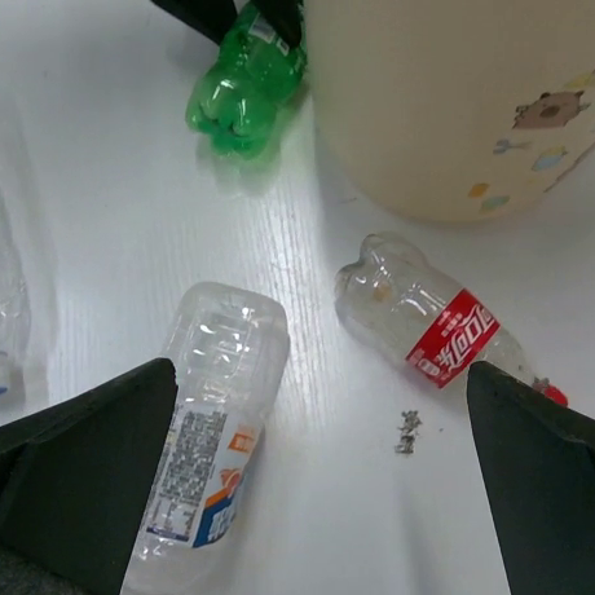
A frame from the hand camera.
> Is the green plastic bottle located at (256,74)'s width under 3 centimetres?
No.
> The red-and-white label located at (463,329) and the green plastic bottle located at (256,74): which one is nearer to the camera?
red-and-white label
> If you measured the green plastic bottle located at (256,74) with a tape, what would you get along its longest side (cm)? Digits only.
9.7
